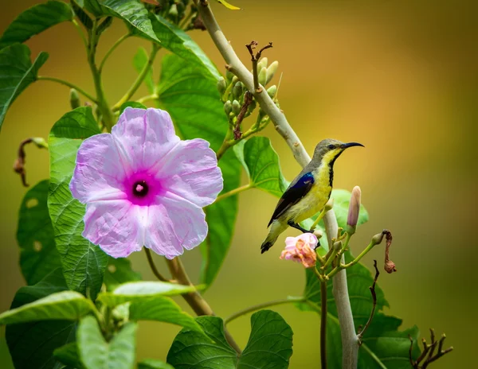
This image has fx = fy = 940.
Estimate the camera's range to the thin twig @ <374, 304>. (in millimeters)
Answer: About 566 millimeters from the camera.
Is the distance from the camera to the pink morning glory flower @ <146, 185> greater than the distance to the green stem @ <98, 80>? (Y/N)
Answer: N.
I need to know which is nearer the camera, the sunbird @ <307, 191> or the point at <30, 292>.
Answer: the sunbird @ <307, 191>
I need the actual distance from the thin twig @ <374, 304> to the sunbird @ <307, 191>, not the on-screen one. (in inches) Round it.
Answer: About 3 inches, straight-line.
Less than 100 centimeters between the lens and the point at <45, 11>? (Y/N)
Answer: Y.
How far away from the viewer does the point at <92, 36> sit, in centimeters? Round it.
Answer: Approximately 65 centimeters.
